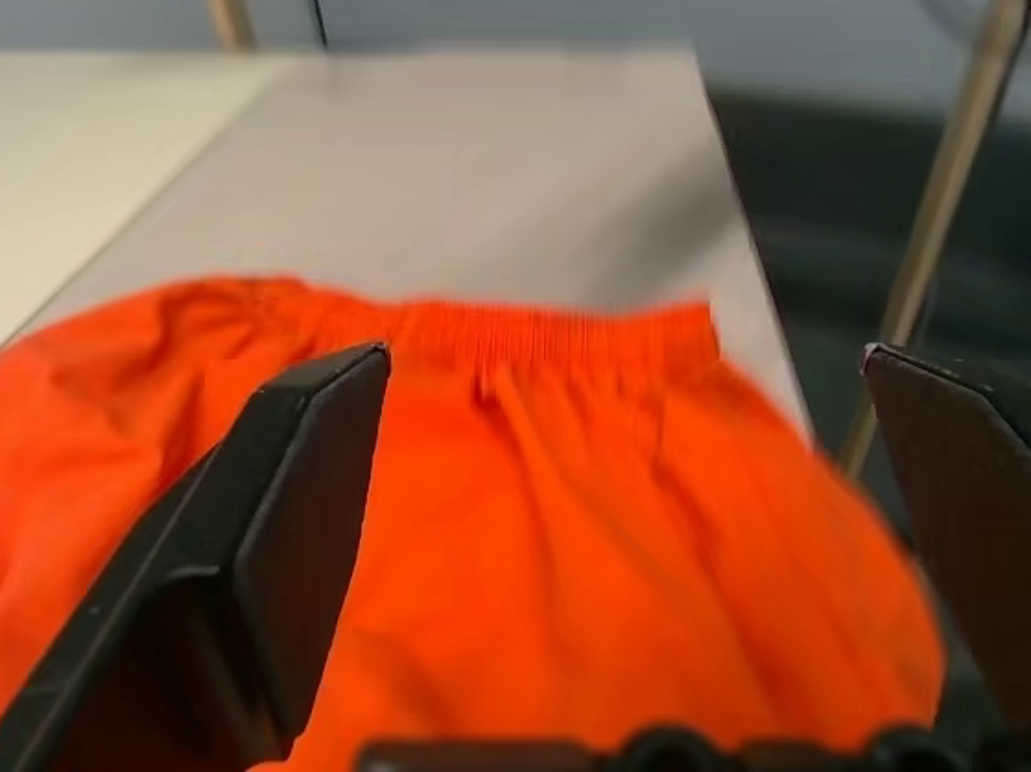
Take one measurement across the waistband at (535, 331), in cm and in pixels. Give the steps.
True size ≈ 19.5 cm
Edges: (279, 318), (716, 341)
Size in the image = sqrt((716 - 279)^2 + (341 - 318)^2) = 438 px
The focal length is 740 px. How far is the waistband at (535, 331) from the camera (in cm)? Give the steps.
Depth = focal length * true size / size in the image = 740 * 19.5 / 438 = 32.9 cm
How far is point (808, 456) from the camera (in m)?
0.255
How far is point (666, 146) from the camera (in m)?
0.516
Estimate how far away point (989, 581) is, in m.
0.076
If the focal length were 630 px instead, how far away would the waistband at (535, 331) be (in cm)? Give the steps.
Depth = focal length * true size / size in the image = 630 * 19.5 / 438 = 28.0 cm
